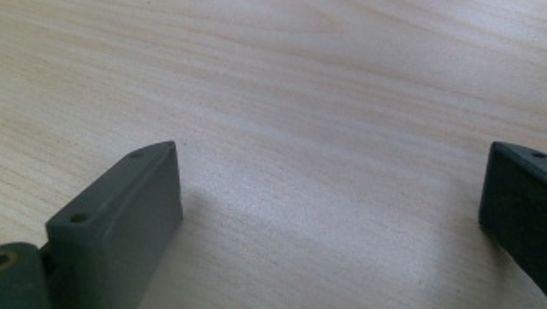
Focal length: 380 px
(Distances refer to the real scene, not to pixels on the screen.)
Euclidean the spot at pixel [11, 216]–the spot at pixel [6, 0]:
91 millimetres.
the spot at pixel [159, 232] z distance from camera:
77 millimetres.
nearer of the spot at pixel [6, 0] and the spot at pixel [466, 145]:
The spot at pixel [466, 145].
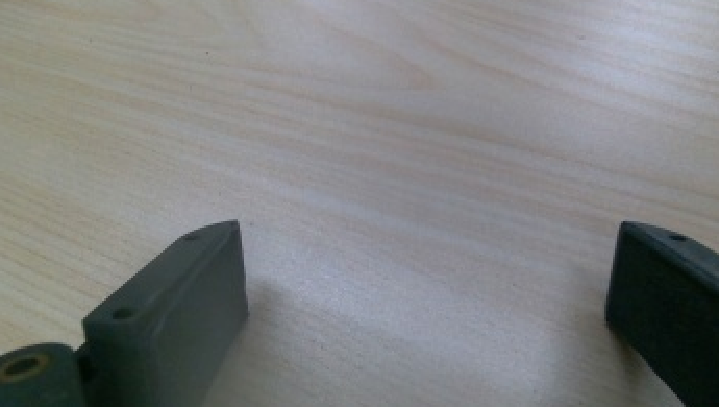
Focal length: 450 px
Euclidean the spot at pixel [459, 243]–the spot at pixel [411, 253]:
12 millimetres.
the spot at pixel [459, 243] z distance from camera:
109 millimetres.
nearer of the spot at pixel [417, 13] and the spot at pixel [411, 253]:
The spot at pixel [411, 253].
